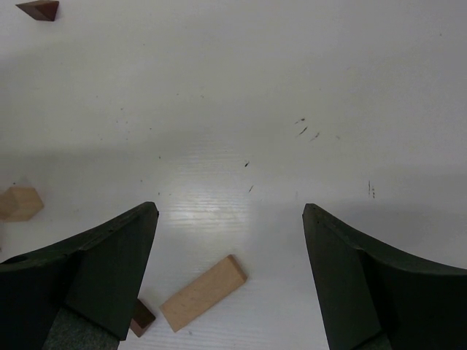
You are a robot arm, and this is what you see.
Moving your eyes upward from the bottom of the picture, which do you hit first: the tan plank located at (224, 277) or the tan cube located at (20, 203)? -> The tan plank
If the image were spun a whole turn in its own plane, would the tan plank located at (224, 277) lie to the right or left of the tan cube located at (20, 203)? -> Right
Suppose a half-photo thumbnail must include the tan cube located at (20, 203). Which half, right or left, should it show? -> Left
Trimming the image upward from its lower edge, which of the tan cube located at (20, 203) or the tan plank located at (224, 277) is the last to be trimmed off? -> The tan cube
